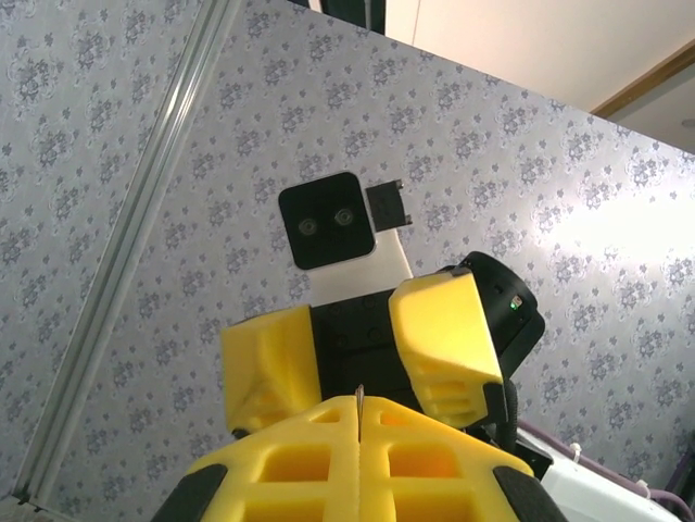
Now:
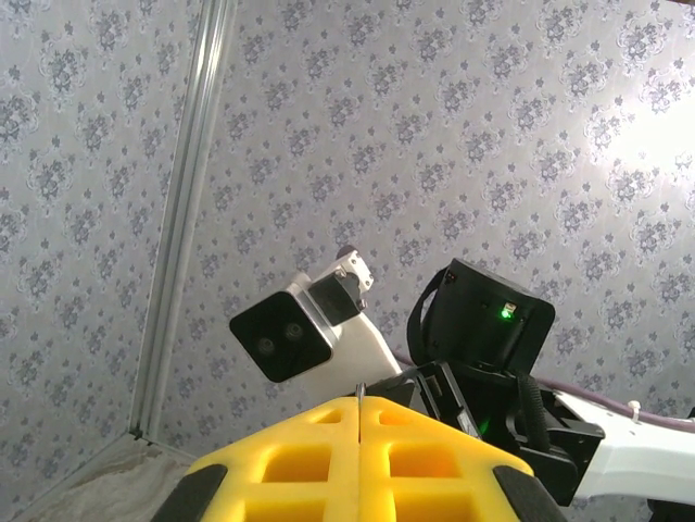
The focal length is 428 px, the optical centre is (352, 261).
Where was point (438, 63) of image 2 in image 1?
[406, 137]
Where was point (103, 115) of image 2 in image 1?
[65, 132]
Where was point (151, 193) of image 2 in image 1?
[98, 220]
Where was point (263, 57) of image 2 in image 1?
[239, 104]
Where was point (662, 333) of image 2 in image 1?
[591, 409]
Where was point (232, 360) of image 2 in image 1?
[158, 412]
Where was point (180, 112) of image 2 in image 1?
[144, 143]
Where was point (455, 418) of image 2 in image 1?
moved
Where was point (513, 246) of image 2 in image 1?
hidden
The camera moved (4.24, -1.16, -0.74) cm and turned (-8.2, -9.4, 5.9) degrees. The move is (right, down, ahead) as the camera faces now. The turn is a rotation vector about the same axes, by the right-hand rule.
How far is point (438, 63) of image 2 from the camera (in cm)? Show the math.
Match in image 1: (406, 137)
Lens distortion: small
Corrected for the turn = (406, 137) rotated by (8.2, 9.4, -5.9) degrees = (467, 52)
Parallax in x = 467 − 438 = 29 px
Pixels from centre = 467 − 352 = 115 px
Depth = (focal length × move right − pixels from centre × move ahead) ÷ parallax = (428 × 4.24 − 115 × (-0.74)) ÷ 29 = (1814.72 − (-85.1)) ÷ 29 = 1899.82 ÷ 29 = 65.5 cm
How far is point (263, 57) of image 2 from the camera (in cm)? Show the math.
Match in image 1: (239, 104)
Lens distortion: small
Corrected for the turn = (239, 104) rotated by (8.2, 9.4, -5.9) degrees = (288, 46)
Parallax in x = 288 − 263 = 25 px
Pixels from centre = 288 − 352 = -64 px
Depth = (focal length × move right − pixels from centre × move ahead) ÷ parallax = (428 × 4.24 − (-64) × (-0.74)) ÷ 25 = (1814.72 − 47.36) ÷ 25 = 1767.36 ÷ 25 = 70.7 cm
